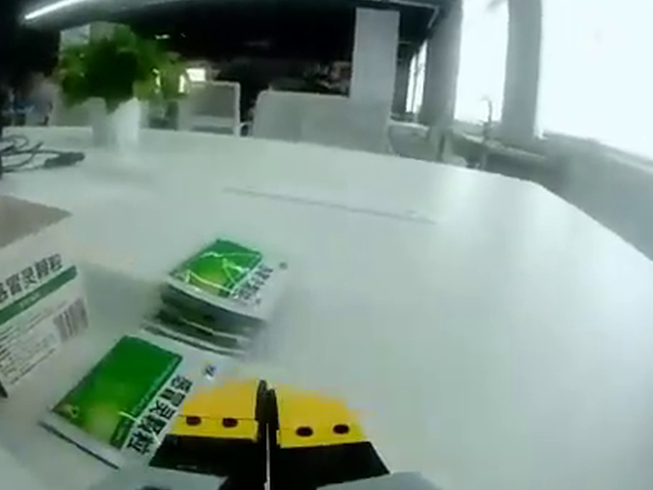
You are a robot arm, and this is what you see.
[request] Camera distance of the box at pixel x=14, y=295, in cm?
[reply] approx. 11.3 cm
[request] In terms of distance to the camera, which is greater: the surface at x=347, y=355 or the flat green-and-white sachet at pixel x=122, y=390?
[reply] the surface at x=347, y=355
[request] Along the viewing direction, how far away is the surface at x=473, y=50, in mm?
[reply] approx. 2883 mm
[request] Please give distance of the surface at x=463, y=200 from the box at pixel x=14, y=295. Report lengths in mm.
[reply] approx. 630 mm
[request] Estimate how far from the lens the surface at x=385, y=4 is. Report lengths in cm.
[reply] approx. 367.0 cm
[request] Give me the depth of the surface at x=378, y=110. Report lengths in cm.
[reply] approx. 112.6 cm
